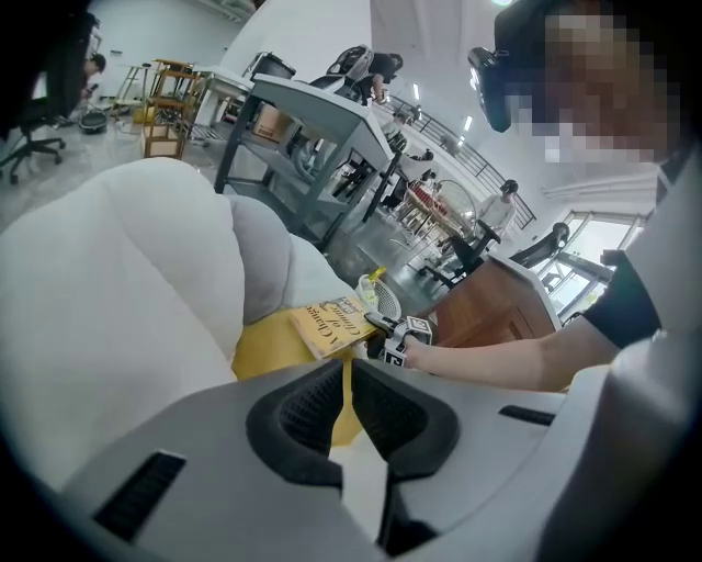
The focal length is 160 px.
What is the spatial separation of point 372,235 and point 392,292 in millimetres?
608

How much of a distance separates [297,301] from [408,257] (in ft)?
4.644

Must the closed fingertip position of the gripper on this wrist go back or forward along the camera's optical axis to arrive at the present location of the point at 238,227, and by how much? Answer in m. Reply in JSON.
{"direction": "forward", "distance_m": 0.207}

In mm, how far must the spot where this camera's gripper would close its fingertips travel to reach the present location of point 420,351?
316

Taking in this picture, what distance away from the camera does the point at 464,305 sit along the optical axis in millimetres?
573

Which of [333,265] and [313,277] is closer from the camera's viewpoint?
[313,277]

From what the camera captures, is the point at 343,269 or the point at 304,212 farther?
the point at 343,269

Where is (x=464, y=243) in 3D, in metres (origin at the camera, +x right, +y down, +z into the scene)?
(0.955, -0.300, 1.219)

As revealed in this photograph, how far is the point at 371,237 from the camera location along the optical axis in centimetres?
128.7

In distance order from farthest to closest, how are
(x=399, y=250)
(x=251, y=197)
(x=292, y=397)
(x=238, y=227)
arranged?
(x=399, y=250), (x=251, y=197), (x=238, y=227), (x=292, y=397)

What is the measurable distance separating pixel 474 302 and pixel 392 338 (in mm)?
384

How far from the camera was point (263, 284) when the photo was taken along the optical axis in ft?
1.367

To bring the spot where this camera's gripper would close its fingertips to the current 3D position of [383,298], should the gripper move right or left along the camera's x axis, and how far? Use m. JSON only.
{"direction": "right", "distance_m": 0.183}

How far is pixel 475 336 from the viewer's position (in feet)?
1.480

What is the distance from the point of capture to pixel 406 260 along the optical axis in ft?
4.930

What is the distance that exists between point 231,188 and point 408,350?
127.1 cm

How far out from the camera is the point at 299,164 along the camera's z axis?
0.750m

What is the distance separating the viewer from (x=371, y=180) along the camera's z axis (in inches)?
32.37

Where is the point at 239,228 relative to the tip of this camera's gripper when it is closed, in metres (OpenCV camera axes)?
(-0.254, -0.164, 0.210)

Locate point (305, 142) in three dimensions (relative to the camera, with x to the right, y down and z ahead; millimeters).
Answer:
(-228, -692, 683)

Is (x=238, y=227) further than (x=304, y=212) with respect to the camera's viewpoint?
No

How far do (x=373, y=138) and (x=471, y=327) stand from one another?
0.794 metres

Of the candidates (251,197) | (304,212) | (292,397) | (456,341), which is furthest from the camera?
(251,197)

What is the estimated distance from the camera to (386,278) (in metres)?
0.974

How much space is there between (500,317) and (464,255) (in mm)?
1005

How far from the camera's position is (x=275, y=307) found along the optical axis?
0.468 meters

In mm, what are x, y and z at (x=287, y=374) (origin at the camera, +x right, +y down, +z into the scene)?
(-33, 50, 76)
